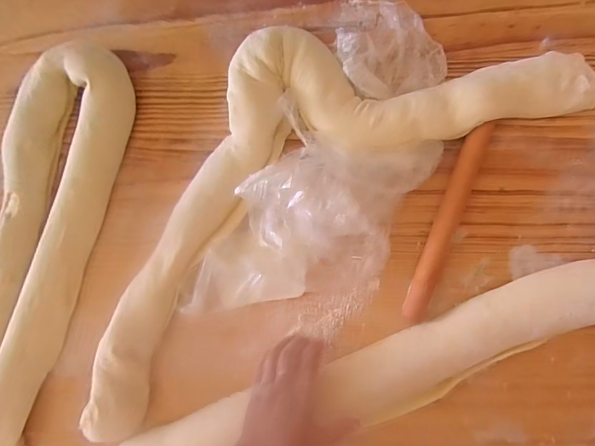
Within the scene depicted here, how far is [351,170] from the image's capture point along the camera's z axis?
41.4 centimetres

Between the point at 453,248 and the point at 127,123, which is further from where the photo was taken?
the point at 127,123

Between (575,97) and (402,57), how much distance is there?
21.1 cm

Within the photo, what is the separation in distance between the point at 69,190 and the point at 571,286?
2.045 feet

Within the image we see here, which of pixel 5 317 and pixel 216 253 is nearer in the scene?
pixel 216 253

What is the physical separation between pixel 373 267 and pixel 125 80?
417 mm

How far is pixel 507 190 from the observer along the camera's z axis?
16.54 inches

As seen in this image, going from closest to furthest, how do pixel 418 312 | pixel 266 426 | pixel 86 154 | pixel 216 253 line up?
pixel 266 426 → pixel 418 312 → pixel 216 253 → pixel 86 154

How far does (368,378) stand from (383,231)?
6.79 inches

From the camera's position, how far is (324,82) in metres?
0.44

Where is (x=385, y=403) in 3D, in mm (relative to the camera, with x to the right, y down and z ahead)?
(99, 200, 387)

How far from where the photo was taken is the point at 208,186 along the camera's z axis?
18.17 inches

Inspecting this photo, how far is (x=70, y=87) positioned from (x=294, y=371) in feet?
1.59

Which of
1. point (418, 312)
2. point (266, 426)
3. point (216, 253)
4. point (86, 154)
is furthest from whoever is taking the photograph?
point (86, 154)

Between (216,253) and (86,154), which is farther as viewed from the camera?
(86,154)

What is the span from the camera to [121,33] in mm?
516

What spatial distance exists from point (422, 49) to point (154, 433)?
58.3 centimetres

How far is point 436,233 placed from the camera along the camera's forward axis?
0.41 m

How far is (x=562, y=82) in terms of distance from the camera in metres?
0.39

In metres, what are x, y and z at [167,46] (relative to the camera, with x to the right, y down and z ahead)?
(-0.175, -0.244, 0.538)

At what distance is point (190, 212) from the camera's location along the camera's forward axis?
0.46m

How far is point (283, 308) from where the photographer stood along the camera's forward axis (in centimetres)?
46.8

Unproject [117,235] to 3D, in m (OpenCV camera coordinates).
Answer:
(-0.247, 0.019, 0.550)
